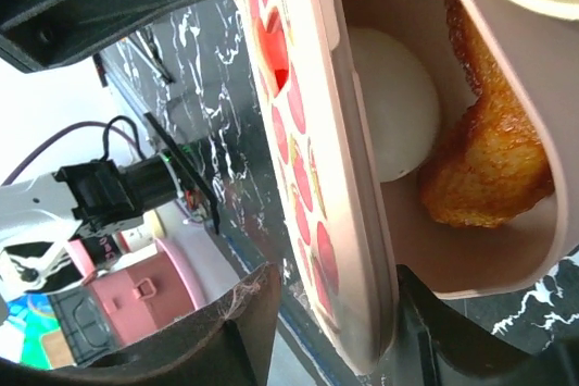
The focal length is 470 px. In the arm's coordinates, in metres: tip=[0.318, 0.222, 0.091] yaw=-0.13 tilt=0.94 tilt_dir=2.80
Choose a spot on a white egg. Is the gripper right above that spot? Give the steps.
White egg: at (397, 86)
Going straight down, the gripper lands at: (435, 215)
Error right in the image ≈ -0.026 m
Error up in the image ≈ 0.041 m
Image right, in the arm's axes = (cos(yaw), sin(yaw)) = (cos(-0.13), sin(-0.13)) = (0.992, -0.130)
Image up, in the arm's axes = (-sin(yaw), cos(yaw)) = (0.130, 0.992)
Move = error right × image right + error up × image up = -0.026 × (0.992, -0.130) + 0.041 × (0.130, 0.992) = (-0.020, 0.044) m
Target = tip + move = (0.318, 0.222) + (-0.020, 0.044) = (0.298, 0.266) m
Distance to move = √((-0.020)² + 0.044²) = 0.048 m
Lined up (within 0.02 m)? 0.048 ≥ 0.02, so no
